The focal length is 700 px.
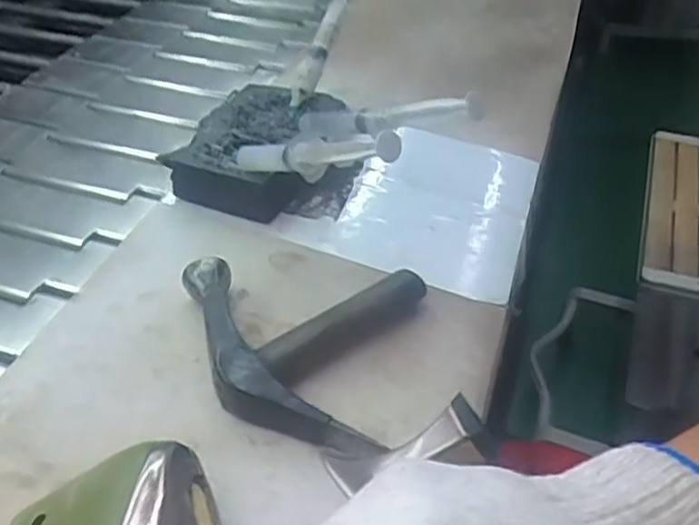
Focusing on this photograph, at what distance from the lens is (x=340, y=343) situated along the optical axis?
1.253 ft

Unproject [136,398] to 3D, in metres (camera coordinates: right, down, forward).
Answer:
(-0.111, 0.071, 0.362)

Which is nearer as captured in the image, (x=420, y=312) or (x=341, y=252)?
(x=420, y=312)

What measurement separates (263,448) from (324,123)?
0.22 metres

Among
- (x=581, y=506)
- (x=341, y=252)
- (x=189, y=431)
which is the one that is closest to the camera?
(x=581, y=506)

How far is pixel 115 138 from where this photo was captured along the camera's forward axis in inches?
25.80

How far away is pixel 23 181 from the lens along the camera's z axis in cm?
61.3

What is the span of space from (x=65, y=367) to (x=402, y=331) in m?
0.18

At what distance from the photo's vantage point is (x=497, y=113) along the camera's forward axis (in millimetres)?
743

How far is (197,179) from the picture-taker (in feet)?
1.55

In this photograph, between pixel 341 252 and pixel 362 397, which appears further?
pixel 341 252

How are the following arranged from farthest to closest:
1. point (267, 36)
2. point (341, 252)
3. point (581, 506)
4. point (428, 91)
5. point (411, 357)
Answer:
point (267, 36) → point (428, 91) → point (341, 252) → point (411, 357) → point (581, 506)

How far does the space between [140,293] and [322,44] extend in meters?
0.24

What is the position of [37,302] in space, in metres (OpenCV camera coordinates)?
(-0.218, 0.028, 0.487)

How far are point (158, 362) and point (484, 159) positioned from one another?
291mm

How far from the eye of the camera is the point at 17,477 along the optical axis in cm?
32.7

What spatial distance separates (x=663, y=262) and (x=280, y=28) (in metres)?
0.58

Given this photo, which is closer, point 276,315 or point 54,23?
point 276,315

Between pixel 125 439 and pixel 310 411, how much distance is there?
95 mm

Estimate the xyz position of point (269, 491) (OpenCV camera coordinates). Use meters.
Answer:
(-0.038, 0.107, 0.325)

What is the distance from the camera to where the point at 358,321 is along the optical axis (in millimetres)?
395

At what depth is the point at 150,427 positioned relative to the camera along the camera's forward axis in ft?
1.15

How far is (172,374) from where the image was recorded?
1.233 ft
